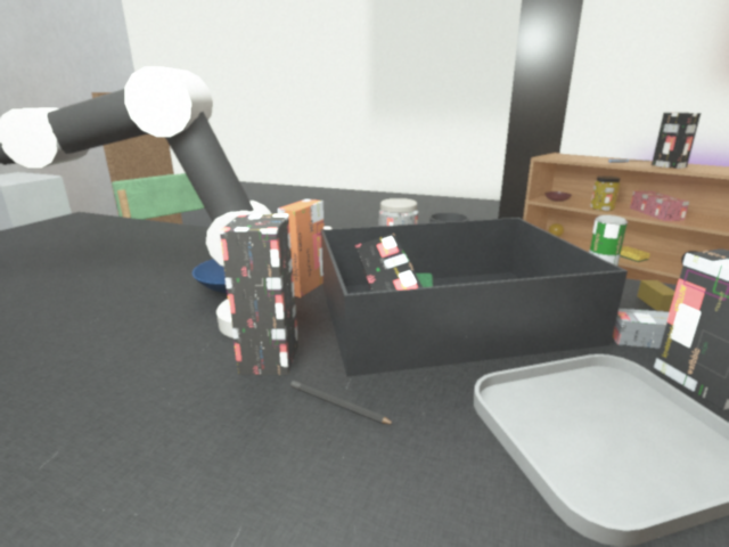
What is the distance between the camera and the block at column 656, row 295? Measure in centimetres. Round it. 76 cm
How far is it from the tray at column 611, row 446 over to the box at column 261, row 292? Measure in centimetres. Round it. 43 cm
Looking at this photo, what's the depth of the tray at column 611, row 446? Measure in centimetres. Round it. 46 cm
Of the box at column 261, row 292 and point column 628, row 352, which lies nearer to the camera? the box at column 261, row 292
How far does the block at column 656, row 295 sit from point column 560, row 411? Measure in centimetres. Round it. 39 cm
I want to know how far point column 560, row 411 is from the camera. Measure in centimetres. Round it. 52 cm
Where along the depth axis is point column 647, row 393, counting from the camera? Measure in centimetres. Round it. 55 cm
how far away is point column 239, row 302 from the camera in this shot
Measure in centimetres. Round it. 55 cm
